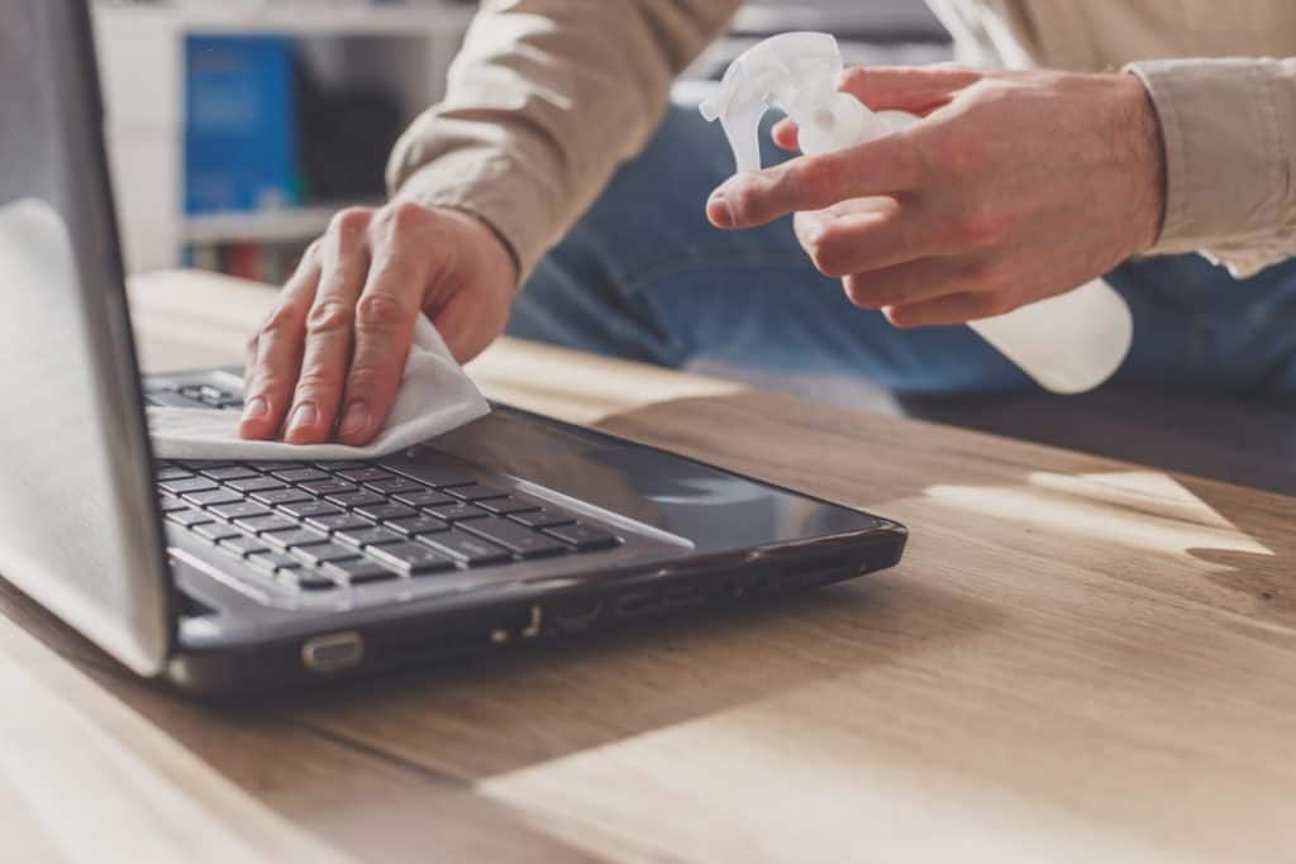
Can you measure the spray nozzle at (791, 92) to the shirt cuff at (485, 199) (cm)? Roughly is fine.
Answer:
approx. 31 cm
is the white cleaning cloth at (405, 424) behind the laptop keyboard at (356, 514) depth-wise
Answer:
yes
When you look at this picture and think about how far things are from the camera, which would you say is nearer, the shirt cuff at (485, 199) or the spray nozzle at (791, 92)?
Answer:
the spray nozzle
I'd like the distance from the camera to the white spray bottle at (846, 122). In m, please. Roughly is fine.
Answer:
approx. 0.90 m
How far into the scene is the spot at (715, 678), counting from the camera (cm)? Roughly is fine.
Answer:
approx. 74 cm
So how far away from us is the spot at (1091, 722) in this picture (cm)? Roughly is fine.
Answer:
approx. 73 cm
